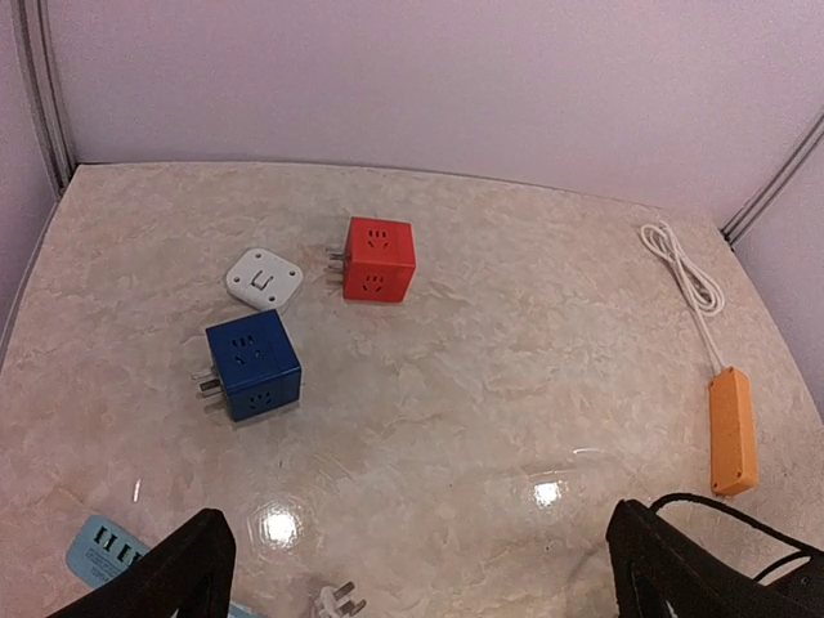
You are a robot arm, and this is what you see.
**Question:** If the fingers spread to 80 millimetres, is the red cube socket located at (379, 264) narrow enough for them?
a. Yes
b. No
**Answer:** a. Yes

**Question:** State whether the blue cube socket located at (252, 353) lies to the right or left of the red cube socket located at (379, 264) as seen in the image.
a. right
b. left
**Answer:** b. left

**Question:** With the gripper camera fixed, should the white adapter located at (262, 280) be shifted right or left to centre it horizontally?
a. left
b. right
**Answer:** b. right

